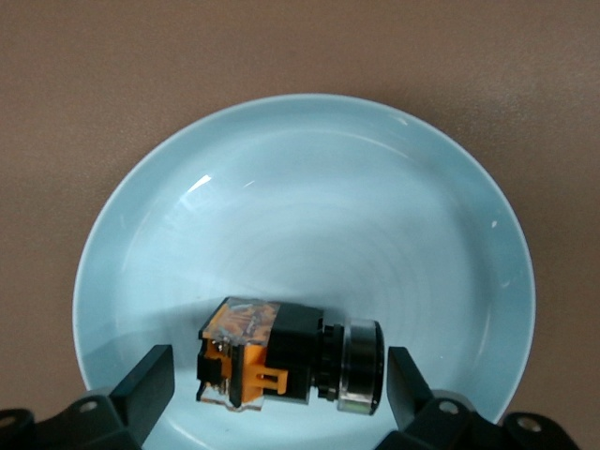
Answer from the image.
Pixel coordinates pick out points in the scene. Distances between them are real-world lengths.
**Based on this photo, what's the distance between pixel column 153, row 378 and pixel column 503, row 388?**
145 mm

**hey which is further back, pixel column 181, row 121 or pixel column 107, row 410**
pixel column 181, row 121

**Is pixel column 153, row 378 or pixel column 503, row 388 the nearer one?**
pixel column 153, row 378

